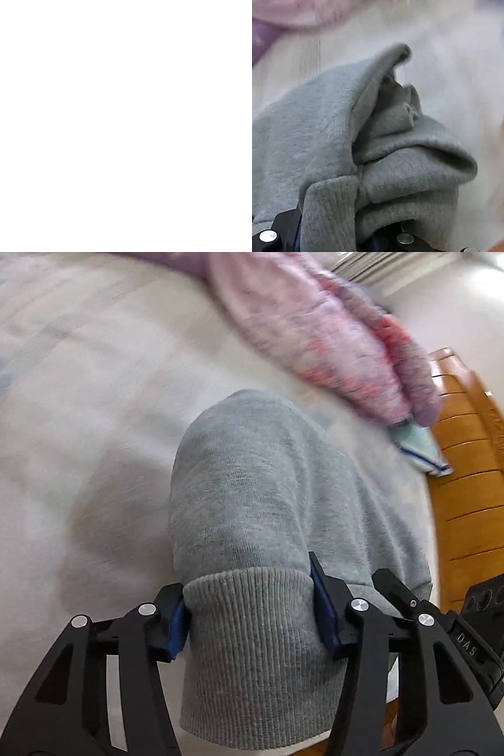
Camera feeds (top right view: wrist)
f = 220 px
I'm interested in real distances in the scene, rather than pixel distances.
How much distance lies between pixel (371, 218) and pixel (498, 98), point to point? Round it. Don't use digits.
Twenty centimetres.
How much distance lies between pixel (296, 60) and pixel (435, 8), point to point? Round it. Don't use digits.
Thirty-five centimetres.
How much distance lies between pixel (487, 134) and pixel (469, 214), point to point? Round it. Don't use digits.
Eight centimetres.
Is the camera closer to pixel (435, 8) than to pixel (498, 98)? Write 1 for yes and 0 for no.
0
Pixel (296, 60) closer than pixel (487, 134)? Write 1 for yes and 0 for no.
0
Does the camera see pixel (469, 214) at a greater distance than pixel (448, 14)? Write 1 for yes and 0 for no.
0
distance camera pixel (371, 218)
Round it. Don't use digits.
Eight centimetres.
